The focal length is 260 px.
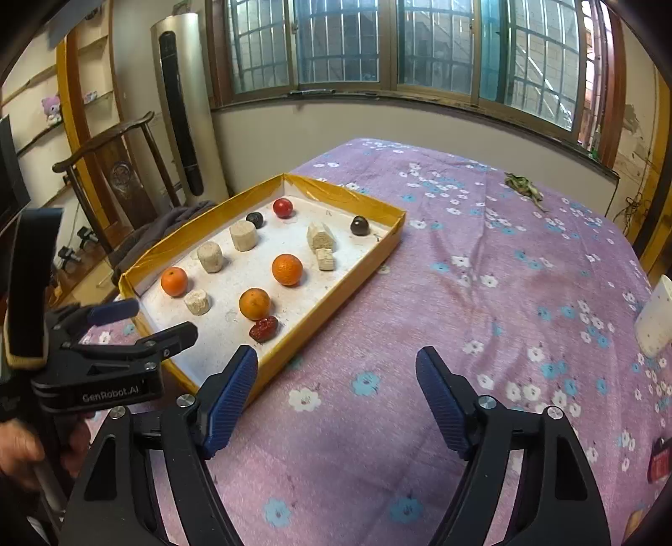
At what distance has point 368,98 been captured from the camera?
3.680ft

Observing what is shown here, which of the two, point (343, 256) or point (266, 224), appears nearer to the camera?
point (343, 256)

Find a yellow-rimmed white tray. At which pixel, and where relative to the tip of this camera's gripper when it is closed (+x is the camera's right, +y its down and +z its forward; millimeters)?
(361, 269), offset (27, -47, 130)

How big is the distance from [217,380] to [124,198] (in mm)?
959

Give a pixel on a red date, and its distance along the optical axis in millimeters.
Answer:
[263, 329], 226 millimeters

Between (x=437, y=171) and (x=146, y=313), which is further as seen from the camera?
(x=437, y=171)

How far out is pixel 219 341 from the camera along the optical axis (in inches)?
9.06

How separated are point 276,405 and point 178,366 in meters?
0.106

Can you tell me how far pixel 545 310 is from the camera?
0.782 ft

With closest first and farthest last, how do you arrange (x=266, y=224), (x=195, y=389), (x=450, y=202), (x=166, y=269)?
1. (x=195, y=389)
2. (x=166, y=269)
3. (x=266, y=224)
4. (x=450, y=202)

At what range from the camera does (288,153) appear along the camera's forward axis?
1574 mm

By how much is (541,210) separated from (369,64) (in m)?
1.367

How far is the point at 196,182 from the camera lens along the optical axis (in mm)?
1600

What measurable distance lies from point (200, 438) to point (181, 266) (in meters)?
0.302

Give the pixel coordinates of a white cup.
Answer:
[655, 319]

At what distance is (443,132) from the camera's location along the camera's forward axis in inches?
41.88

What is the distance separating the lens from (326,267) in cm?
29.3

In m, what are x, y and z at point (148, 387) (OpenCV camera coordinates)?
(-0.095, 0.055, 0.098)

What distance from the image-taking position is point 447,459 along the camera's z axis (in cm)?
14.7

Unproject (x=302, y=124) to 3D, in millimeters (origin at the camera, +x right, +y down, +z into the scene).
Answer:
(-194, -967, 1383)
